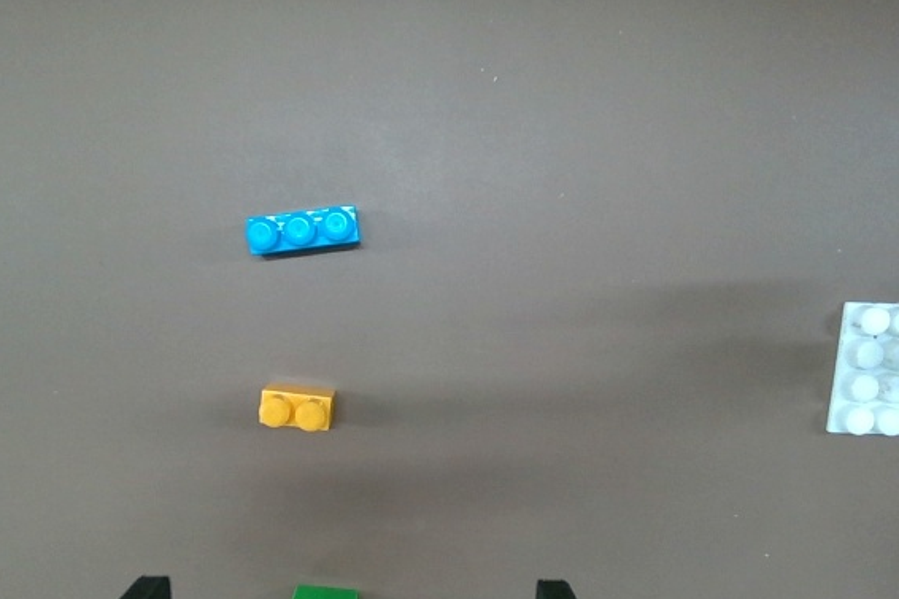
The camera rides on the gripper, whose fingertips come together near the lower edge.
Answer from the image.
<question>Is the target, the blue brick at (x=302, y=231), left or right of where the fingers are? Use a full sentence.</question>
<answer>Relative to the end effector, the blue brick at (x=302, y=231) falls on the left.</answer>
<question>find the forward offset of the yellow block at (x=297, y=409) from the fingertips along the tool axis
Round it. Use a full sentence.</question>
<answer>The remaining forward travel before the fingers are even with the yellow block at (x=297, y=409) is 38 cm.</answer>
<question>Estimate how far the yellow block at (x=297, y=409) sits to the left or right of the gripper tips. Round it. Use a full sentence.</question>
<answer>Lining my fingers up with the yellow block at (x=297, y=409) takes a sideways move of 8 cm left.</answer>
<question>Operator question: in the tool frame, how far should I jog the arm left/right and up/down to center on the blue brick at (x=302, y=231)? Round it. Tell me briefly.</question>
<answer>Move the gripper 7 cm left and 14 cm up.</answer>
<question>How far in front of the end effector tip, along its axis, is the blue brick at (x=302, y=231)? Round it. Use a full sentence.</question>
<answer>Only counting the approach direction, the blue brick at (x=302, y=231) is forward of the fingertip plane by 36 cm.</answer>
